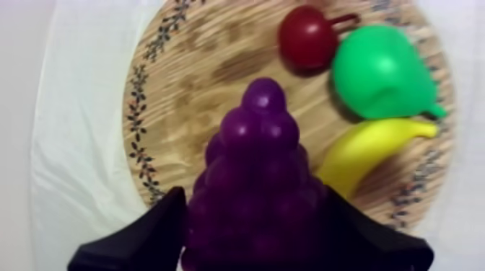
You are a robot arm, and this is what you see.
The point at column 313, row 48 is 0.040 m above the tabletop.
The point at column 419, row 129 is 0.018 m above the tabletop.
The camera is 0.246 m above the tabletop.
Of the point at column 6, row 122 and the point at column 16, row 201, the point at column 6, row 122 is higher.
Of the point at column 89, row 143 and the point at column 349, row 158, the point at column 89, row 143 is lower.
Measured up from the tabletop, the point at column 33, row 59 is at 0.018 m.
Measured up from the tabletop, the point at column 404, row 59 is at 0.060 m.
